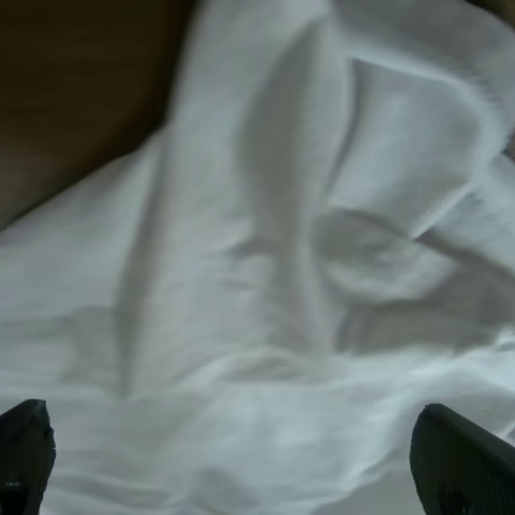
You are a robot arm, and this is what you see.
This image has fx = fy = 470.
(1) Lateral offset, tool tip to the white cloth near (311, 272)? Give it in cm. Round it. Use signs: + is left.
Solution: -3
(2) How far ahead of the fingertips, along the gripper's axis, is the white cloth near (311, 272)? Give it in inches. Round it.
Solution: 4
